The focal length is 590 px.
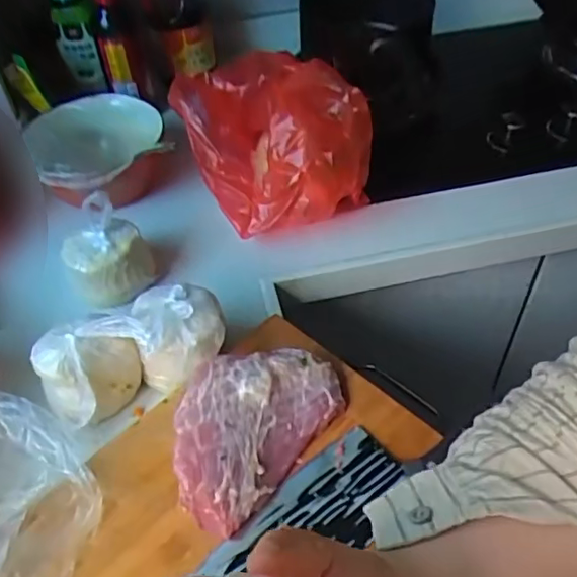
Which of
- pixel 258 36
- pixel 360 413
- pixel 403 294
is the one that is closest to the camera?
pixel 360 413

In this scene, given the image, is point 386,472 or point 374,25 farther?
point 374,25

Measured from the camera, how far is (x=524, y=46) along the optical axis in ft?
3.171

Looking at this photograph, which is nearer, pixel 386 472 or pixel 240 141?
pixel 386 472

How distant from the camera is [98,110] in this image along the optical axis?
2.596 feet

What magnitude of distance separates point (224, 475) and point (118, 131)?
1.677ft

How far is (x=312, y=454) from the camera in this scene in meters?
0.496

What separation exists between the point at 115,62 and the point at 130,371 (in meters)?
0.492

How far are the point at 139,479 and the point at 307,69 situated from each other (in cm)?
51.0

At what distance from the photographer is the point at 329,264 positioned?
67.2 cm

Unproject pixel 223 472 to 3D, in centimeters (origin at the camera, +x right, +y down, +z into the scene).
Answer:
(-5.0, 14.1, 45.4)

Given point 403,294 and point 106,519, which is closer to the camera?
point 106,519

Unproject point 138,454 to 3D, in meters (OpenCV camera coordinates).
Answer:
(-0.126, 0.139, 0.499)

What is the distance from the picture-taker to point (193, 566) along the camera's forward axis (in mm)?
440

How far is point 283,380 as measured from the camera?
507mm

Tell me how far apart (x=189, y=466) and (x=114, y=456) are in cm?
8.5

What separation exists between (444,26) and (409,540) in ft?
3.529

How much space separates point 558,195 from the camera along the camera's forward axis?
30.08 inches

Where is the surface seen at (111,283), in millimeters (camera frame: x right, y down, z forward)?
(-187, -5, 629)

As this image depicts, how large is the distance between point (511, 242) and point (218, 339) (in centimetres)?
38.9

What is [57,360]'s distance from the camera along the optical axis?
0.515 meters

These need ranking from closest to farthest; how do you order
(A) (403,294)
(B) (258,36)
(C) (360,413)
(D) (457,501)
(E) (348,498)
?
(D) (457,501)
(E) (348,498)
(C) (360,413)
(A) (403,294)
(B) (258,36)

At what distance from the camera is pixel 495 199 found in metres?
0.747
